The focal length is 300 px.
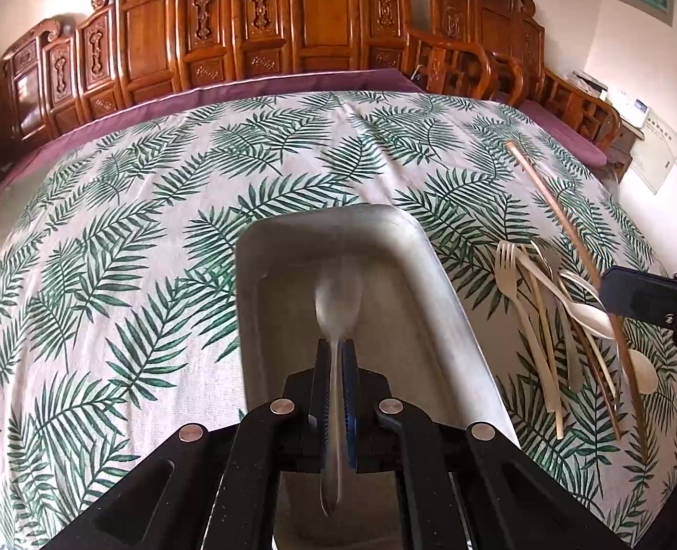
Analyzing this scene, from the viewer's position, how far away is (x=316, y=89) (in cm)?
79.2

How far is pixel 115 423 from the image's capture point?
14.4 cm

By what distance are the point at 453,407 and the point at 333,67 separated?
3.911ft

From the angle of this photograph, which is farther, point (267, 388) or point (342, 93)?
point (342, 93)

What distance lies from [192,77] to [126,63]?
0.321 meters

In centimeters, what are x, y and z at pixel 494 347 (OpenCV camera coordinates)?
(11.9, 5.5, 19.8)

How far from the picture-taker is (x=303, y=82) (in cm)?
83.3

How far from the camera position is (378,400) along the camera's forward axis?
8.4 cm

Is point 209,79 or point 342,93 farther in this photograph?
point 209,79

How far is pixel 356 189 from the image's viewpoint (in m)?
0.297

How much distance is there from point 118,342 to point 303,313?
152mm

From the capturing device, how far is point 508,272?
0.772ft

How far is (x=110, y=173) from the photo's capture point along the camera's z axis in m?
0.320

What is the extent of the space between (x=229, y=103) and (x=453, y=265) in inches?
18.53

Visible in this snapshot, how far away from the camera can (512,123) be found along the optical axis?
497mm

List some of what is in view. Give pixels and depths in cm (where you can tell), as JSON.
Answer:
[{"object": "grey rectangular tray", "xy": [438, 264]}, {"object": "metal fork", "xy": [571, 355], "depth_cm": 19.0}, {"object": "metal spoon", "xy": [338, 299]}, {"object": "carved wooden bench", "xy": [287, 41], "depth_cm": 83.9}, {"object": "leaf-patterned tablecloth", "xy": [120, 261], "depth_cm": 22.7}]

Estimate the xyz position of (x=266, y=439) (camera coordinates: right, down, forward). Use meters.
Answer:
(-0.019, 0.042, 0.066)

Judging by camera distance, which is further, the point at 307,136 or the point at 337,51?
the point at 337,51
